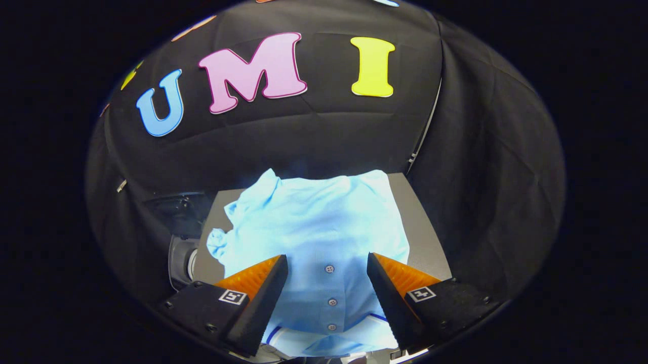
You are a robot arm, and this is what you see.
* **pixel [259, 251]–the thin pale pole located at [422, 139] distance:** 82.2 cm.
* **farthest of pixel [374, 72] and the light blue shirt located at [314, 227]:** Pixel [374, 72].
* **pixel [291, 270] or the thin pale pole located at [422, 139] in front:** Pixel [291, 270].
* **the light blue shirt located at [314, 227] → the grey table located at [425, 237] length:** 14.2 cm.
